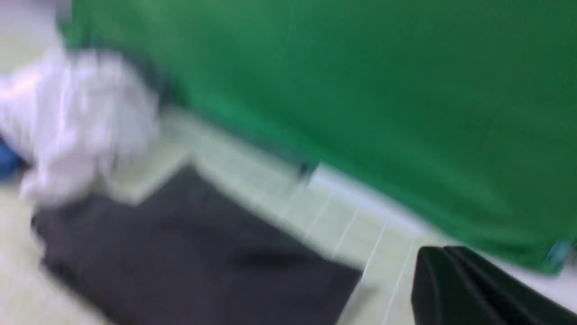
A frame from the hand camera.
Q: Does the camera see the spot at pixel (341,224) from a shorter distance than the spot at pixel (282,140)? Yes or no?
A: yes
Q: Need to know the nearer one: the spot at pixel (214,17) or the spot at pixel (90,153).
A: the spot at pixel (90,153)
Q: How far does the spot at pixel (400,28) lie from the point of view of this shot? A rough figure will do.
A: 22 inches
